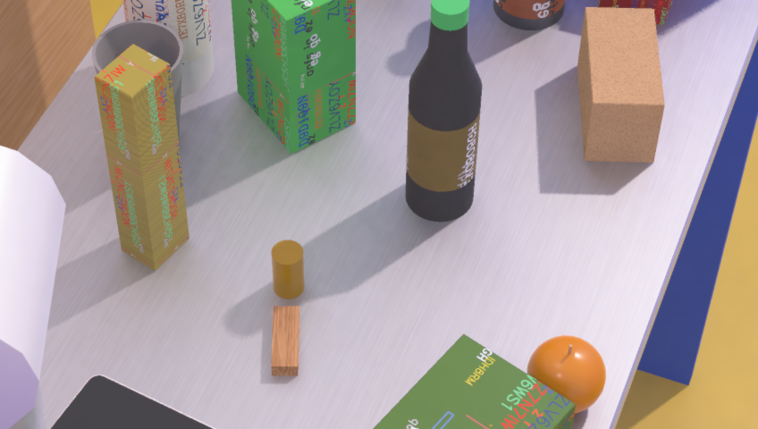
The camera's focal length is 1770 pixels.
(1) What is the Euclidean distance between the cylinder at pixel (x=288, y=269) and the bottle at pixel (x=443, y=119)?
Solution: 0.6 feet.
(2) How much distance separates the camera from the bottle at pixel (x=443, y=119)?
Solution: 4.7 feet.
(3) Which is the more distant of the spot at pixel (x=653, y=345) and the spot at pixel (x=301, y=96)?
Solution: The spot at pixel (x=653, y=345).
(4) Compute the depth of the cylinder at pixel (x=288, y=269) in camera coordinates.
Solution: 4.8 feet.
(5) i need the depth for the box at pixel (x=143, y=155)
Solution: 4.6 feet.
